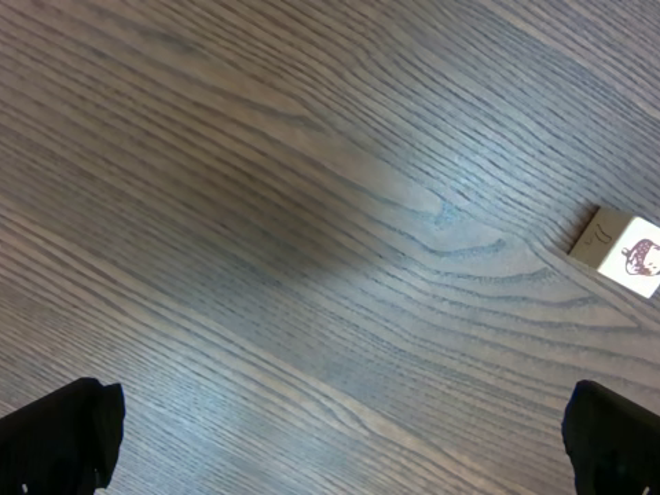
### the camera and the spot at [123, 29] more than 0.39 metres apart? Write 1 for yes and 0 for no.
0

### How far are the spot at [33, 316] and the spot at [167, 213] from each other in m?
0.100

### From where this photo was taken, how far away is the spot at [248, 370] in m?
0.255

